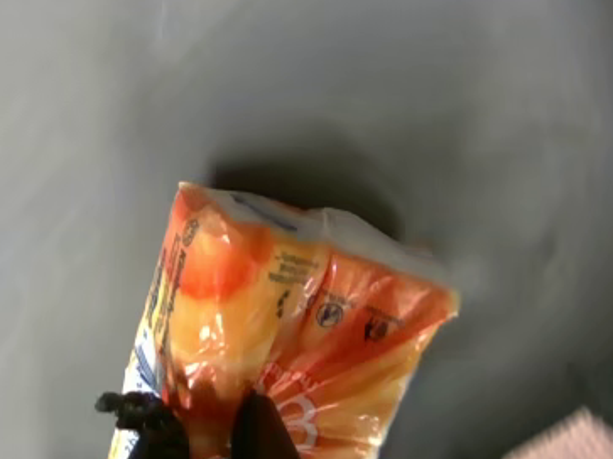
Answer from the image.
**How much distance separates the camera from pixel (208, 88)? Tell me briefly.**
About 9.2 cm.

**distance from camera to pixel (320, 345)? Tell me briefly.**
That's 9.1 cm.

**Range to pixel (135, 115)? Tell me briefly.**
It's 9.2 cm away.

**Next, the distance between pixel (320, 345) and pixel (333, 26). Tell me briefly.**
roughly 5.2 cm

**Quick one: depth of pixel (41, 137)? Tell me briefly.**
It's 9.0 cm away.

**Tell me how far into the scene pixel (296, 456) sits, measured from the camera. Tell me briefly.**
It's 7.3 cm away.

**Between pixel (41, 137) and pixel (135, 115), what's the distance? Tell me briefly.**
Estimated: 1.7 cm.

**how far between pixel (296, 456) and pixel (179, 0)
Tell me briefly.**
roughly 7.1 cm

